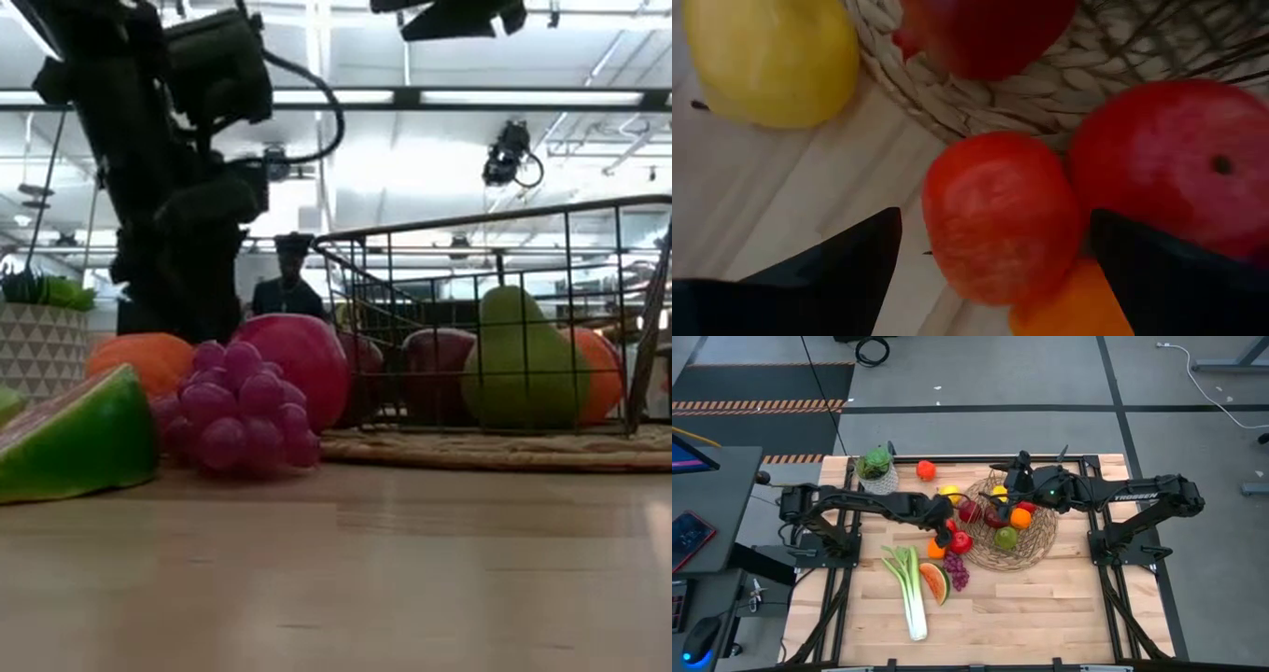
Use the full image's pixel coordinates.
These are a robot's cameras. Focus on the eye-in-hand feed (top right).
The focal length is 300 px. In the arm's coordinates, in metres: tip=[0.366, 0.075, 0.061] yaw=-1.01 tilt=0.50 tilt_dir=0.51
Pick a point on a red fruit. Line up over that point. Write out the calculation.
Red fruit: at (998, 215)
Going straight down, the gripper lands at: (1000, 223)
Gap right in the picture ~ -0.001 m
Gap up in the picture ~ 0.003 m
Picture right, in the arm's axes = (cos(yaw), sin(yaw)) = (cos(-1.01), sin(-1.01)) = (0.532, -0.847)
Picture up, in the arm's axes = (-sin(yaw), cos(yaw)) = (0.847, 0.532)
Move = gap right * picture right + gap up * picture up = -0.001 * (0.532, -0.847) + 0.003 * (0.847, 0.532) = (0.002, 0.002) m
New position = tip + move = (0.366, 0.075) + (0.002, 0.002) = (0.368, 0.077) m
Length of the move = sqrt(0.002**2 + 0.002**2) = 0.003 m
Lined up already (within 0.02 m)? 0.003 < 0.02, so yes
